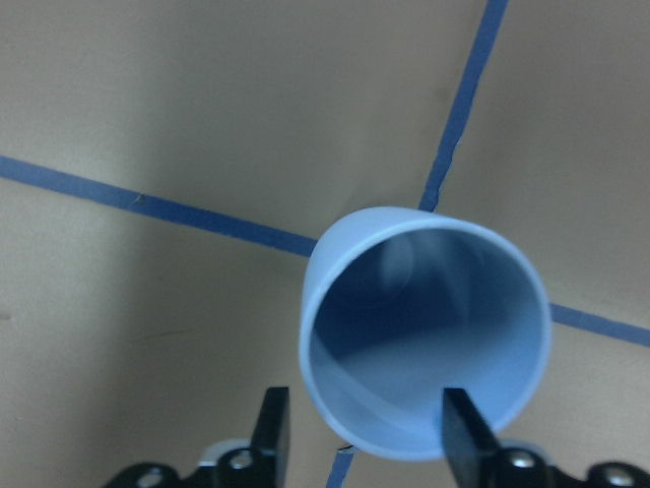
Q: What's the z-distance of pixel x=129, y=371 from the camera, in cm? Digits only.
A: 25.5
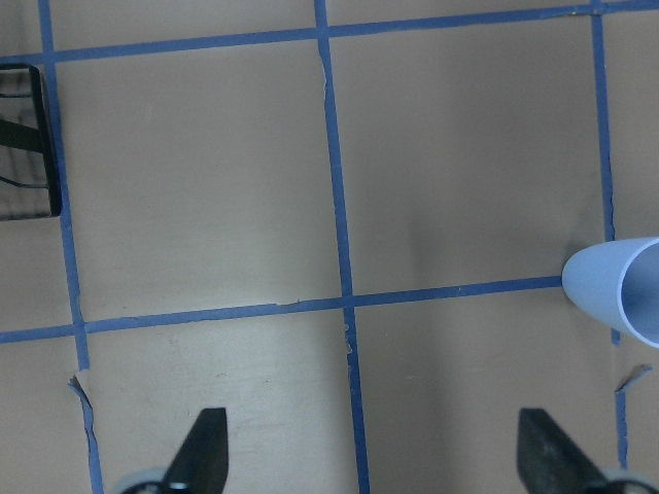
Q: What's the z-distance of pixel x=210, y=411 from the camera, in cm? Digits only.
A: 14.1
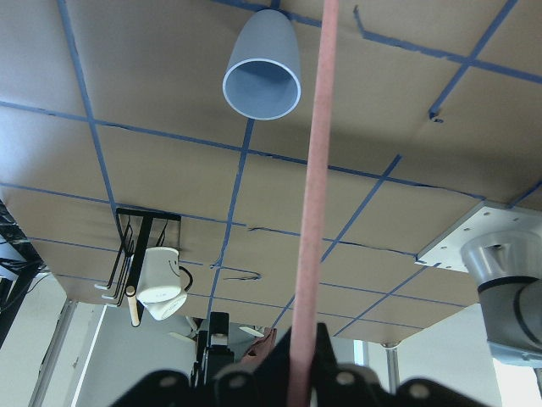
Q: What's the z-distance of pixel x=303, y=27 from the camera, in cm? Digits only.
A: 45.0
